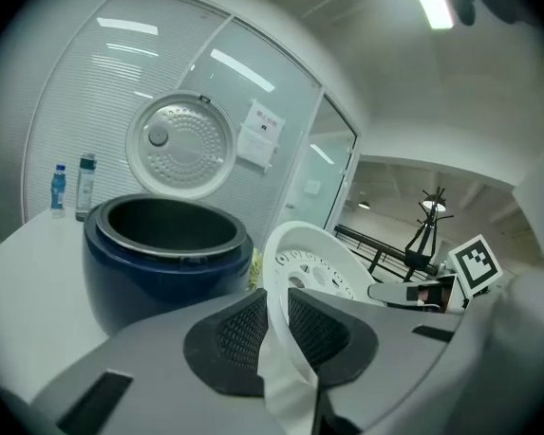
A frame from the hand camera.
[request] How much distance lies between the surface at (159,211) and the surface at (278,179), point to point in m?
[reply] 1.12 m
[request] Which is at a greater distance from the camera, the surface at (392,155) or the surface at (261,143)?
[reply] The surface at (392,155)
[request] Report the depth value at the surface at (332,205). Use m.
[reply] 1.92 m
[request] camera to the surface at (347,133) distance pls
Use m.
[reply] 1.65 m
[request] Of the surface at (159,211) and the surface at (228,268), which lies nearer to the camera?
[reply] The surface at (228,268)
